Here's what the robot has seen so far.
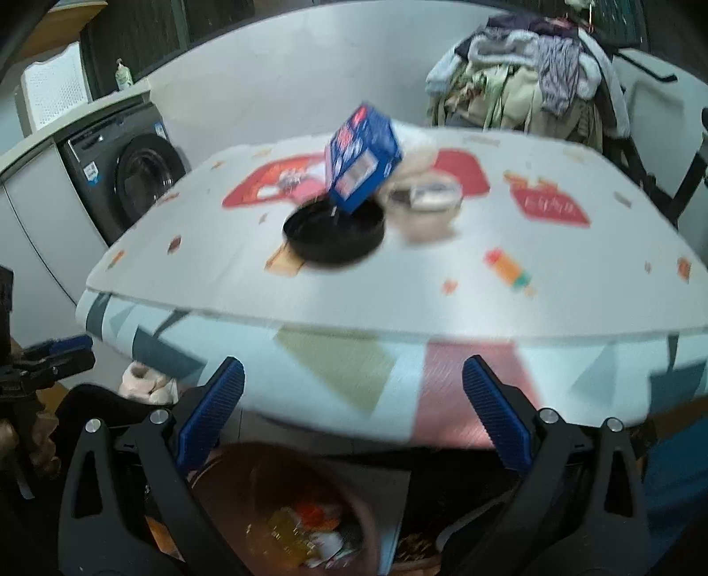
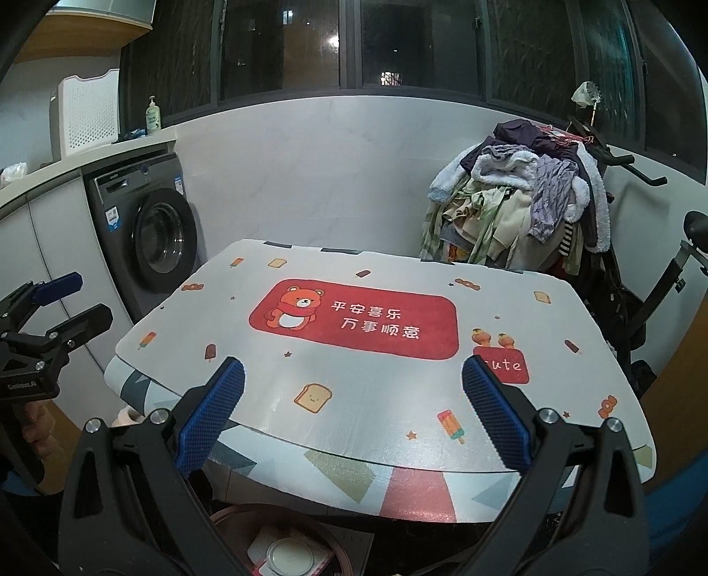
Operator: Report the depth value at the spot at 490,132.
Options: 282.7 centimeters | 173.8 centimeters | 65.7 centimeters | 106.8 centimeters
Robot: 106.8 centimeters
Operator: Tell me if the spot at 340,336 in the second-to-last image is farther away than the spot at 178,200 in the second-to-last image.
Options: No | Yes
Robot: No
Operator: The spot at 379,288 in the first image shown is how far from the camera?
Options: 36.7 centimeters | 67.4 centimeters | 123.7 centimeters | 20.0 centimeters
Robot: 20.0 centimeters
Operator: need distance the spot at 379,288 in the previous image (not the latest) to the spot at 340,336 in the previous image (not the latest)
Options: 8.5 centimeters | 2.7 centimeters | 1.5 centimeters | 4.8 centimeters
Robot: 4.8 centimeters
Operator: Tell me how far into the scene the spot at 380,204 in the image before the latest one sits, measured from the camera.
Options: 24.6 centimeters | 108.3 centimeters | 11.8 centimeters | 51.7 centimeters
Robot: 24.6 centimeters
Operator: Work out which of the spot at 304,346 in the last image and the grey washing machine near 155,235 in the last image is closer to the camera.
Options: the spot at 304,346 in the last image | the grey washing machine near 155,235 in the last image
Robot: the spot at 304,346 in the last image
